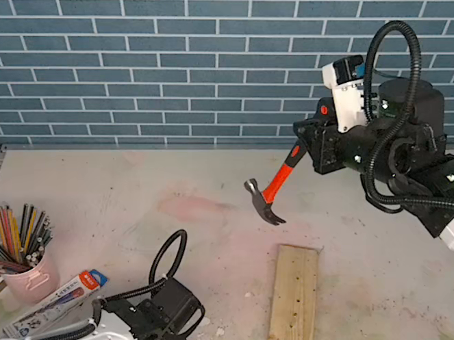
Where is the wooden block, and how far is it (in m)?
(292, 326), 0.898 m
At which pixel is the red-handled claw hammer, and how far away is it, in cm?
(261, 200), 86.3 cm
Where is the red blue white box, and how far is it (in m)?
(86, 283), 0.984 m
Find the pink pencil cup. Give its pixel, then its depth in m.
(33, 286), 0.903 m
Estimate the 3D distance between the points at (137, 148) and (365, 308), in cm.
65.6
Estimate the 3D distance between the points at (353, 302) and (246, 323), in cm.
21.5
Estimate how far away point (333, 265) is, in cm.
102.9
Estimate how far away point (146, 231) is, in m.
1.085
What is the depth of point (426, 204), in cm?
52.5
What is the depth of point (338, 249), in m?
1.053
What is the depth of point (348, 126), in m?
0.647
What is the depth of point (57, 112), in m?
1.186
